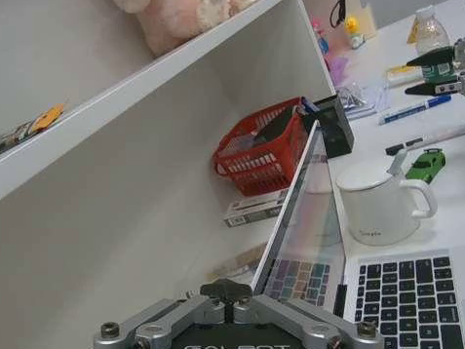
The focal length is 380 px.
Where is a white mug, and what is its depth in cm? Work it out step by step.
Location: (382, 211)
Endpoints: (377, 159), (399, 239)
Span in pixels = sqrt((399 - 377)^2 + (239 - 159)^2) = 83 px
True span: about 11.2 cm
Depth = focal length * true span / span in pixels = 380 * 11.2 / 83 = 51.3 cm
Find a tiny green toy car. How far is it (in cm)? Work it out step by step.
Location: (432, 160)
Endpoints: (418, 159), (437, 174)
Span in pixels = sqrt((437 - 418)^2 + (174 - 159)^2) = 24 px
True span: about 3.7 cm
Depth = focal length * true span / span in pixels = 380 * 3.7 / 24 = 58.6 cm
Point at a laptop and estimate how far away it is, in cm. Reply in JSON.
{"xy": [406, 293], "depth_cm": 42.2}
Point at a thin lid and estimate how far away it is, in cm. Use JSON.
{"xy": [367, 174], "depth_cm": 50.7}
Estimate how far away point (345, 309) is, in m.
0.445
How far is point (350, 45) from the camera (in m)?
1.522
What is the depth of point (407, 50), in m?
1.180
